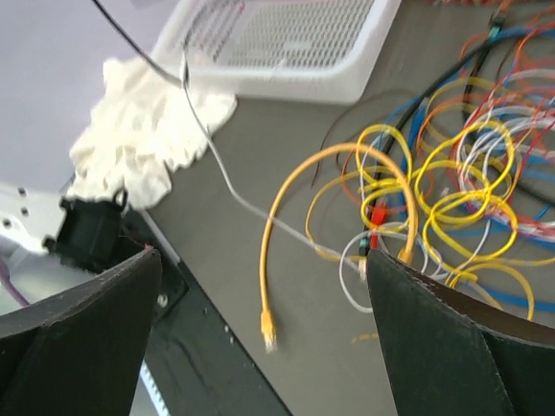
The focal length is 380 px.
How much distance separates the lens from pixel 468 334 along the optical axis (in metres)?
0.08

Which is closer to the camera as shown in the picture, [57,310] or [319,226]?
[57,310]

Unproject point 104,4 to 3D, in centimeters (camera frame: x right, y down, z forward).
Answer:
(-28.1, -33.2, 60.1)

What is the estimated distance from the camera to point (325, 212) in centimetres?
43.7

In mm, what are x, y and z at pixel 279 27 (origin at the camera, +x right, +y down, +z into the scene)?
(3, -293, 604)

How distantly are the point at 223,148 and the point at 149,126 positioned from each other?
148 mm

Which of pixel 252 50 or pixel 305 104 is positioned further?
pixel 252 50

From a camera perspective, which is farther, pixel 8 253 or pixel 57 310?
pixel 8 253

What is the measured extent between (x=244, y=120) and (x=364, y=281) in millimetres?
306

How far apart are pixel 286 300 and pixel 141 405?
0.730 ft

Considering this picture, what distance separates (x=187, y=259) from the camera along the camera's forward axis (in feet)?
1.68

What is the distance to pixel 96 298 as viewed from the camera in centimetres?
9.3

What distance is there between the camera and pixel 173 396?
1.408 ft

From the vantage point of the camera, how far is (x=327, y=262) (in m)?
0.41

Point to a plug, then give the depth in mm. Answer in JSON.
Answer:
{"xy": [268, 333], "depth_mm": 395}

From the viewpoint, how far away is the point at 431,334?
9.2 cm

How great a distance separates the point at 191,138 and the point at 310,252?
280mm

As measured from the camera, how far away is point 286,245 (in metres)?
0.45
